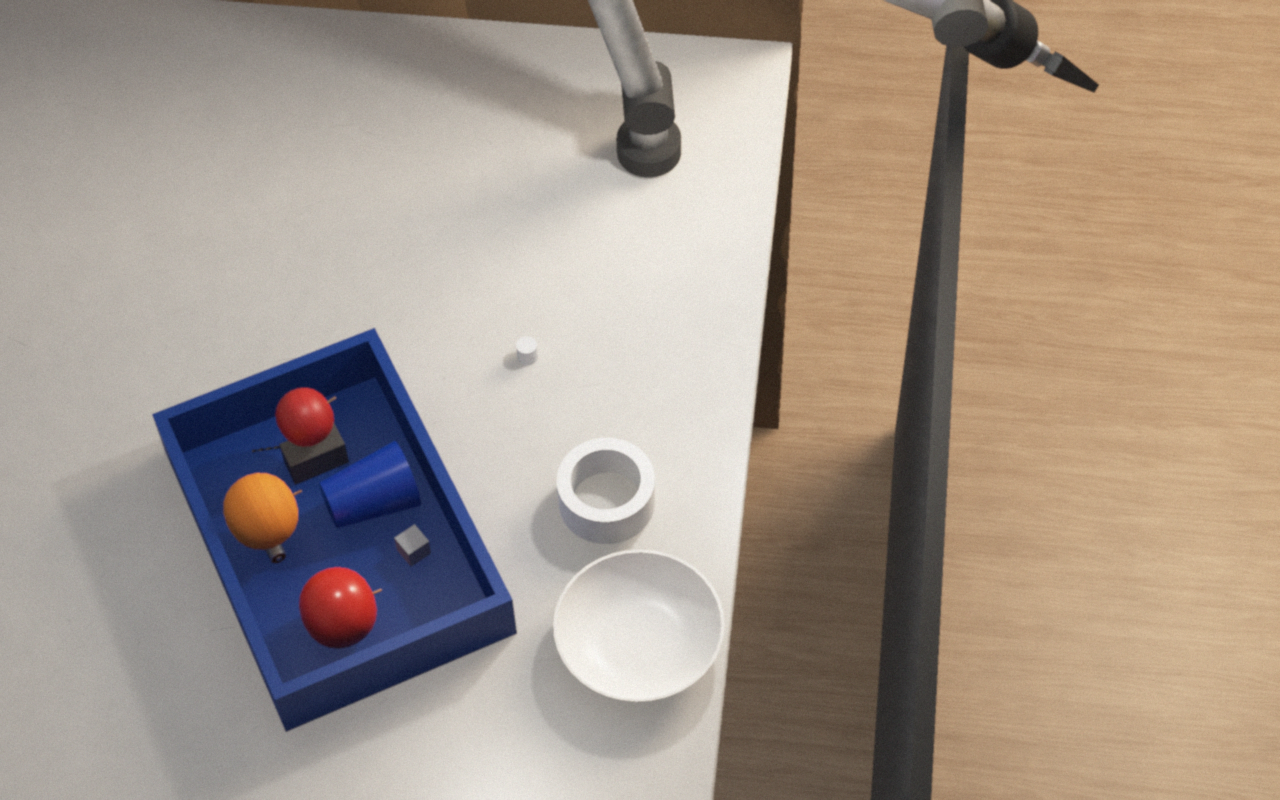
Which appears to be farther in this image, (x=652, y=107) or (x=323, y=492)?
(x=652, y=107)

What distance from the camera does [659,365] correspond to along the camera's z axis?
104.83 inches

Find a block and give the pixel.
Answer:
(412,545)

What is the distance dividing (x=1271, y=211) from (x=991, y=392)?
60.3 centimetres

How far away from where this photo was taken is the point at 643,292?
8.921 ft

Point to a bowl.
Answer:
[638, 625]

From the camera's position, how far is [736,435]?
2609mm

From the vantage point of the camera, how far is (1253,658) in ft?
11.261

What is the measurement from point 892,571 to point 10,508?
1229 millimetres

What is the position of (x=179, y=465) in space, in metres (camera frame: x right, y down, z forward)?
(-0.491, 0.070, 2.512)

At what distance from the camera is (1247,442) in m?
3.637

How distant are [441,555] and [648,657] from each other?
0.255 meters

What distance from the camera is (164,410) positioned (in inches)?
100.45

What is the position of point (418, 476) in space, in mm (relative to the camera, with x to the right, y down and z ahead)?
(-243, 84, 2584)

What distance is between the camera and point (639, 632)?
2472mm

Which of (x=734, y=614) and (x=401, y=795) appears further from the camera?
(x=734, y=614)

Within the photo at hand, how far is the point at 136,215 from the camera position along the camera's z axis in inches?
110.04

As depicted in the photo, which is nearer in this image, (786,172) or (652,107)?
(652,107)

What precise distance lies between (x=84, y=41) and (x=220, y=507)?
0.723 metres
